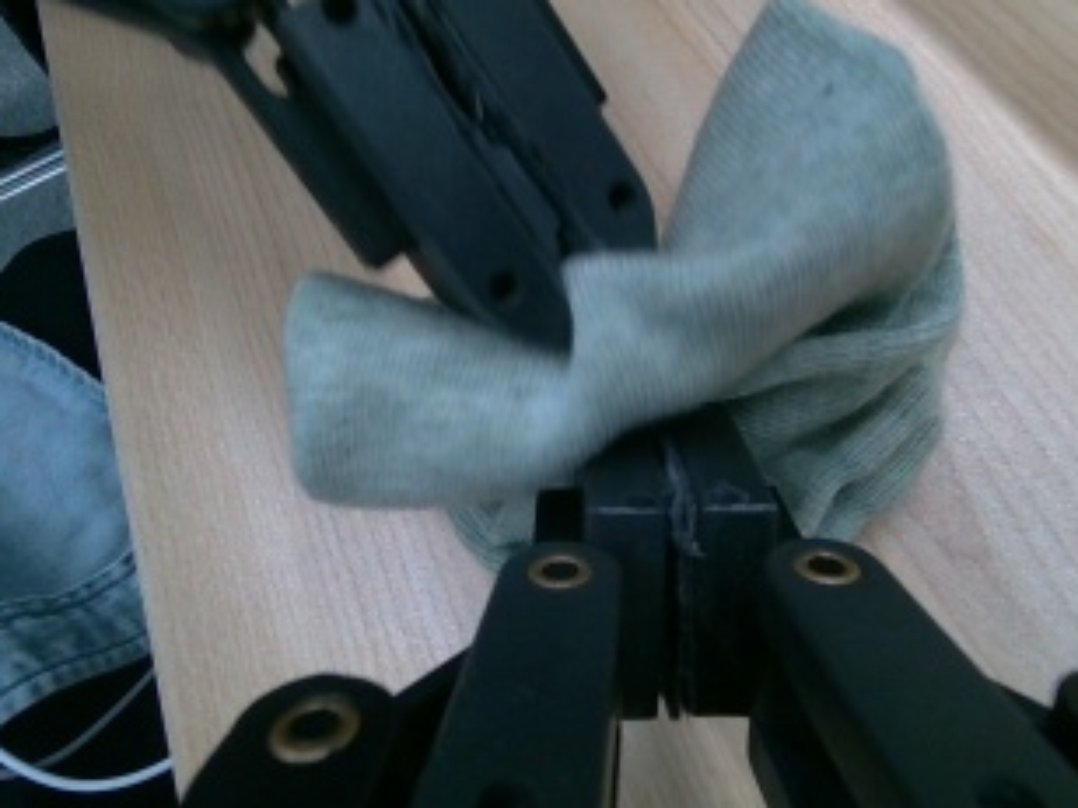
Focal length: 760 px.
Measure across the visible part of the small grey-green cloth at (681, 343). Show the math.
True size ≈ 6.2 cm
Endpoints: (409, 506), (951, 184)
Size in the image = sqrt((951 - 409)^2 + (506 - 184)^2) = 630 px
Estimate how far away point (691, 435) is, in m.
0.072
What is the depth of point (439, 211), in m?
0.067
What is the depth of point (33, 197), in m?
1.083
